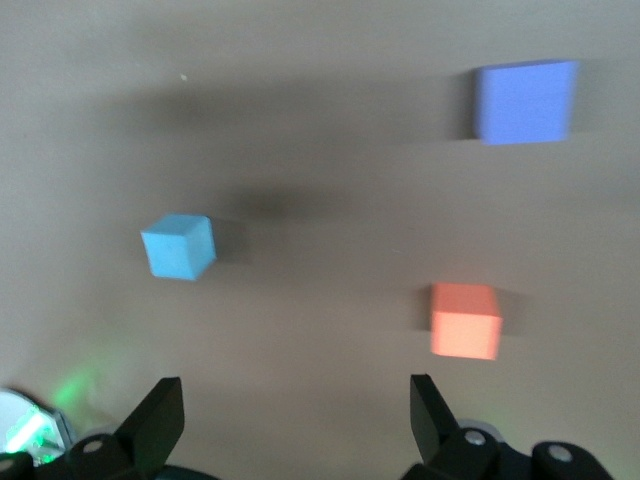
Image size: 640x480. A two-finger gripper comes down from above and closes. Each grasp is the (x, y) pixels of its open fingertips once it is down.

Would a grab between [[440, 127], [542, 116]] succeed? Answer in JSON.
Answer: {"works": false, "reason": "finger_hits_object"}

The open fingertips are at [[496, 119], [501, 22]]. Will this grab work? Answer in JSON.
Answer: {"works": false, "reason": "finger_hits_object"}

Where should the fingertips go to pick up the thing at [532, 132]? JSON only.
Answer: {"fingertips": [[464, 104], [571, 96]]}

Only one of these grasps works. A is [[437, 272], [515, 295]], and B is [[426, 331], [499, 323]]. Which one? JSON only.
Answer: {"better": "B", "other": "slips"}

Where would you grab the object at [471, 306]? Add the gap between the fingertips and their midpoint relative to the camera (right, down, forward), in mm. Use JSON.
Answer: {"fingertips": [[424, 317], [501, 321]], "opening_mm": 85, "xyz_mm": [163, 91, 451]}

